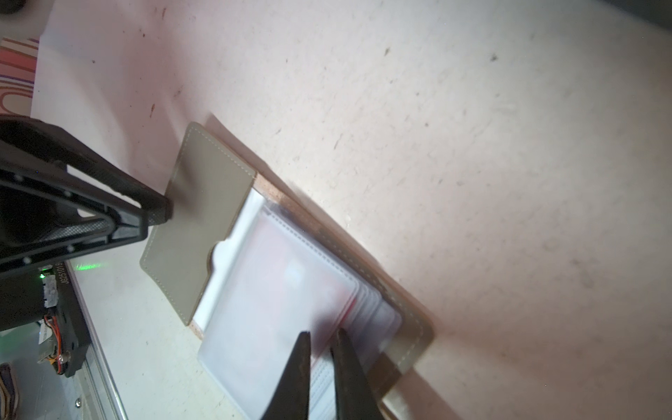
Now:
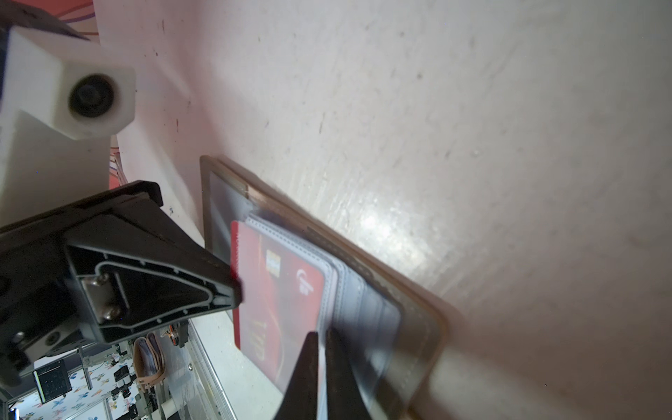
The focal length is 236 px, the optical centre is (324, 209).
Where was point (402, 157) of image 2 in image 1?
[405, 179]
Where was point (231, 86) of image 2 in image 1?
[242, 90]
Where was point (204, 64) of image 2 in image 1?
[212, 63]
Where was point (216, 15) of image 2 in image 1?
[240, 27]
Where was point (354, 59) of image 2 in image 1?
[377, 100]
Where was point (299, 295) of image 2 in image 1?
[288, 292]
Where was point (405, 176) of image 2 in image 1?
[405, 193]
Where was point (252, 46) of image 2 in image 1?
[277, 64]
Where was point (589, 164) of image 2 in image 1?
[525, 199]
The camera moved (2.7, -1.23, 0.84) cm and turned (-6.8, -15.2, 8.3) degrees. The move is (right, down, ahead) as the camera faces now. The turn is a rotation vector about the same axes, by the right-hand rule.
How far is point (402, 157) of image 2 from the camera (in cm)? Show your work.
Match in image 1: (405, 179)
Lens distortion: small
With the camera's turn undone = (405, 179) rotated by (6.8, 15.2, -8.3) degrees = (479, 125)
Parallax in x = 479 - 402 = 77 px
Pixels from centre = 479 - 324 = 155 px
Depth = (focal length * move right - pixels from centre * move ahead) / parallax = (236 * 2.7 - 155 * 0.84) / 77 = (637.2 - 130.2) / 77 = 507 / 77 = 6.6 cm
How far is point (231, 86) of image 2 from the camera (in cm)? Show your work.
Match in image 1: (242, 90)
Lens distortion: small, but non-square pixels can throw off triangulation
Estimated depth ~ 11.7 cm
